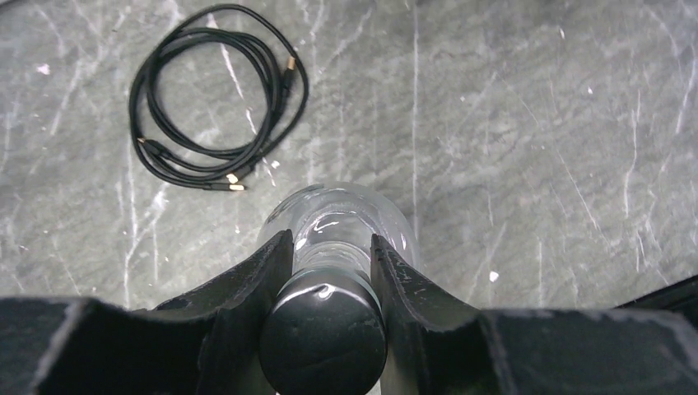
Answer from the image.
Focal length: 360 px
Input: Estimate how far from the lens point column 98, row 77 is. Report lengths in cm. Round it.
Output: Approximately 36 cm.
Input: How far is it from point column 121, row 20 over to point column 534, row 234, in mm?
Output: Approximately 478 mm.
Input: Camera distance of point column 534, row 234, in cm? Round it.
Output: Approximately 36 cm.
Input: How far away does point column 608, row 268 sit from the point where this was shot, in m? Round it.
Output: Approximately 0.35 m.
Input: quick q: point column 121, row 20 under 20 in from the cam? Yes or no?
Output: Yes.
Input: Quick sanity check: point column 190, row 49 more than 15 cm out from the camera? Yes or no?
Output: Yes.
